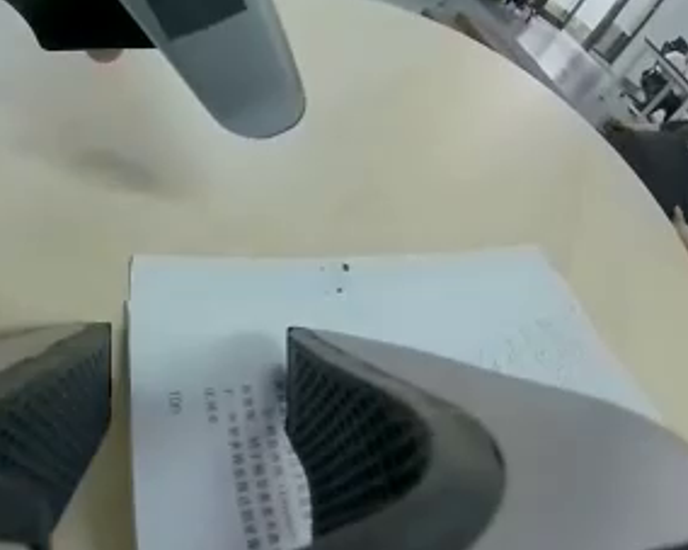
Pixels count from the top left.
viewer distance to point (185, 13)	61mm.
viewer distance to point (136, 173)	140mm.
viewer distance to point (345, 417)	89mm.
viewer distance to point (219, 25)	65mm.
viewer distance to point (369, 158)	221mm.
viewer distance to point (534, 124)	395mm.
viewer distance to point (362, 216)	195mm.
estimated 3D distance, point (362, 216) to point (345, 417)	123mm.
